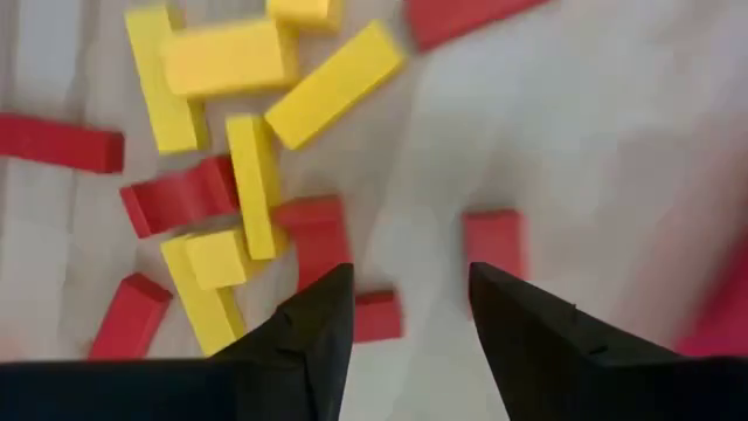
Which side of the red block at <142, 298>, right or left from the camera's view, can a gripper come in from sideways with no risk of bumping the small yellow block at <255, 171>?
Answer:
left
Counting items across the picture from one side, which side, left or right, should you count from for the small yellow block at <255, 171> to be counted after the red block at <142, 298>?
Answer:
left
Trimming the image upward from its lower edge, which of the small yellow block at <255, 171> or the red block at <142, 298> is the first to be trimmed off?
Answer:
the red block
